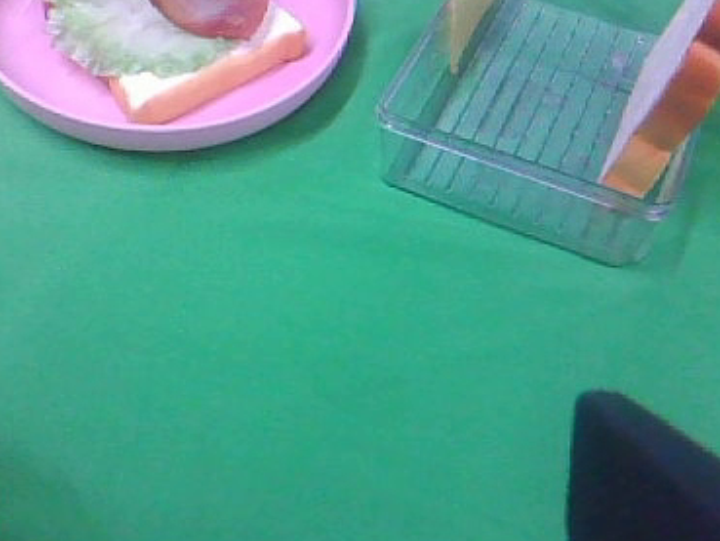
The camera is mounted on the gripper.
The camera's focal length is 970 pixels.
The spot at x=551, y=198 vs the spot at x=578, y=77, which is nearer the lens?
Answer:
Should be the spot at x=551, y=198.
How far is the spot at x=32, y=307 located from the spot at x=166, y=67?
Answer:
roughly 14.1 centimeters
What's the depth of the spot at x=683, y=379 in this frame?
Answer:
It's roughly 42.0 centimeters from the lens.
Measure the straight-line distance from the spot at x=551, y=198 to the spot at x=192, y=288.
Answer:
Estimated: 16.4 centimeters.
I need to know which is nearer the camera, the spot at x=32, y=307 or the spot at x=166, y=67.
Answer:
The spot at x=32, y=307, I think.
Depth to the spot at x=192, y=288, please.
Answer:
The spot at x=192, y=288 sits about 42.5 centimeters away.
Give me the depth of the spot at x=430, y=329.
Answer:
Depth: 42.3 centimeters.
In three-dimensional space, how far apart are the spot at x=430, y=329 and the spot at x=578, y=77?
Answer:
My estimate is 18.8 centimeters.
